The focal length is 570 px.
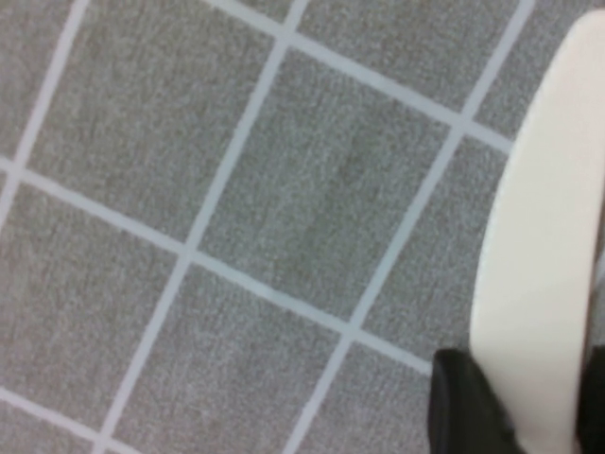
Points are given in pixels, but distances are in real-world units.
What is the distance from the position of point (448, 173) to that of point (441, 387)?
0.136ft

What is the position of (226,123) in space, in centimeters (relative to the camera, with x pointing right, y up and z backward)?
(-1.5, 2.3, -11.6)

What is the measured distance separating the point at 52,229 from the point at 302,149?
5.6 centimetres

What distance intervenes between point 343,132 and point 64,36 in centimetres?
5.9

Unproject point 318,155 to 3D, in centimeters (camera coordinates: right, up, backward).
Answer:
(0.4, 1.7, -11.5)

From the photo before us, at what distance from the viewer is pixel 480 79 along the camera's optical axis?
0.365 ft

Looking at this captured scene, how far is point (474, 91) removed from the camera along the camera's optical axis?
0.11 metres

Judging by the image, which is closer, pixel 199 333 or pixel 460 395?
pixel 460 395

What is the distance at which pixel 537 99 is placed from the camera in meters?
0.11

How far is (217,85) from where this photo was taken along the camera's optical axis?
11.4 cm

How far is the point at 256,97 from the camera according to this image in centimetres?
11.4

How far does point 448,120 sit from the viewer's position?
0.370ft

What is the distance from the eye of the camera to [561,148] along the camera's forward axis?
0.12 m

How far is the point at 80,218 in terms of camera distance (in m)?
0.12

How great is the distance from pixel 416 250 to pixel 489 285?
17mm

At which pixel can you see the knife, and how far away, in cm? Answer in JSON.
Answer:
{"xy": [547, 236], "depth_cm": 11.8}
